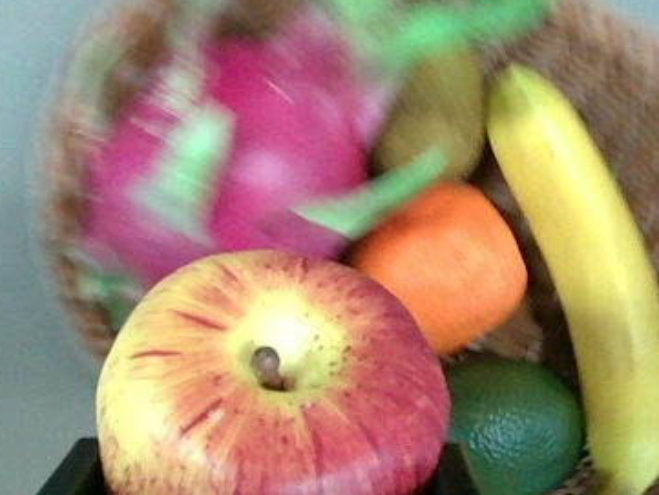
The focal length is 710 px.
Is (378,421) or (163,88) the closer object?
(378,421)

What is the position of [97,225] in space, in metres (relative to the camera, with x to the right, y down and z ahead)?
(-0.085, -0.008, 0.257)

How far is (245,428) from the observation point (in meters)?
0.122

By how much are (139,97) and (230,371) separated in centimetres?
16.3

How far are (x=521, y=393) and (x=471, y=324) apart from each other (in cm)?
4.5

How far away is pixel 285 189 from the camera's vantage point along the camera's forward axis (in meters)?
0.239

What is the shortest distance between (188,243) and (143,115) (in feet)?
0.164

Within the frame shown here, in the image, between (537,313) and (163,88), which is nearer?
(163,88)

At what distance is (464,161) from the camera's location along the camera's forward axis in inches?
12.05

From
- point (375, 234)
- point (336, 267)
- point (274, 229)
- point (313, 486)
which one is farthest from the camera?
point (375, 234)

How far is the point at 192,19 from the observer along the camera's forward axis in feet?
0.917

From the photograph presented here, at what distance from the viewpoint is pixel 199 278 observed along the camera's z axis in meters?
0.143

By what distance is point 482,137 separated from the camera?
31.0cm

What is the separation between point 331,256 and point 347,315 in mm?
132

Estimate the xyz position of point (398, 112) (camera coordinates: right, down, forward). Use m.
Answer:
(0.029, -0.056, 0.295)

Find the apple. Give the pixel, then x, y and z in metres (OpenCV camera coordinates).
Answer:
(271, 422), at (-0.010, 0.030, 0.123)

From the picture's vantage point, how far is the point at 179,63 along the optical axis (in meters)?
0.244

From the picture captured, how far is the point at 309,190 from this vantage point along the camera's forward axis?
24.3 centimetres
